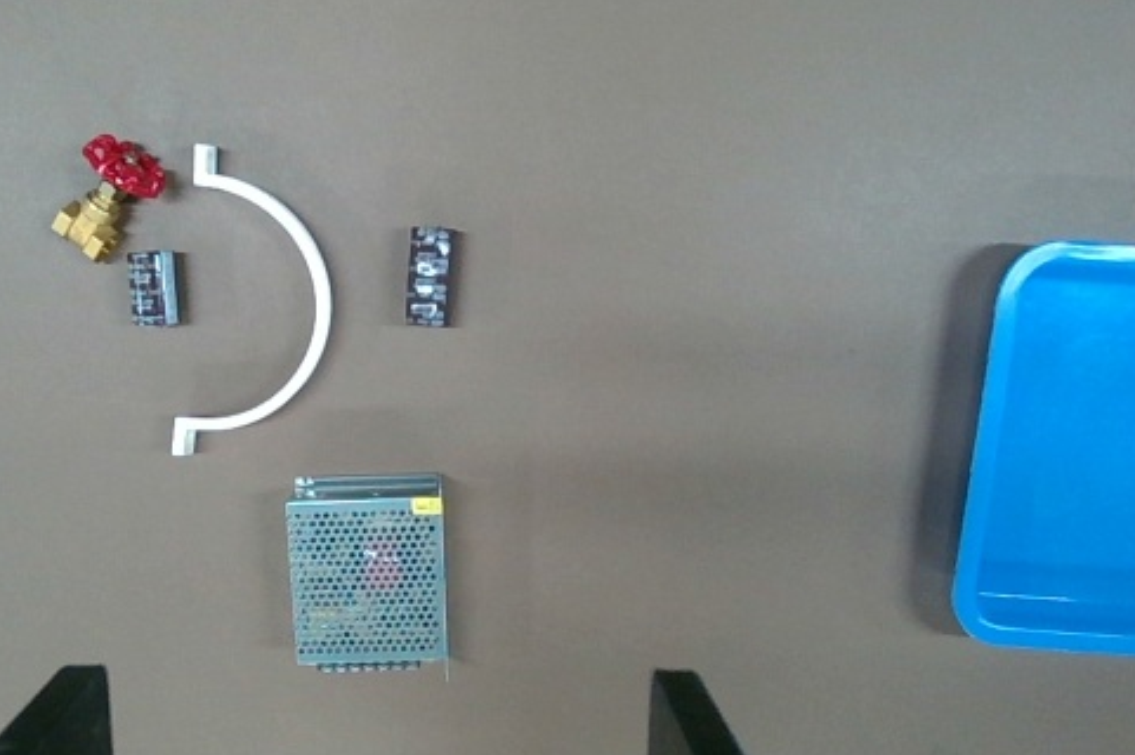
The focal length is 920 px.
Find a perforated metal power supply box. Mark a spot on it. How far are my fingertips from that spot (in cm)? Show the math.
Where the fingertips would meet: pixel (379, 719), depth ≈ 16.4 cm
Perforated metal power supply box: pixel (364, 529), depth ≈ 57.8 cm
Forward = object depth - fingertip depth = 57.8 - 16.4 = 41.4 cm
Right of the fingertips ≈ -3.5 cm
Down from the fingertips ≈ 3.6 cm
Straight-line distance = √(forward² + right² + down²) = √(41.4² + (-3.5)² + 3.6²) = 41.7 cm
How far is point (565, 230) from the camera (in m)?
0.590
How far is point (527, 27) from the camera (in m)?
0.572
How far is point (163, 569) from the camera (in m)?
0.624
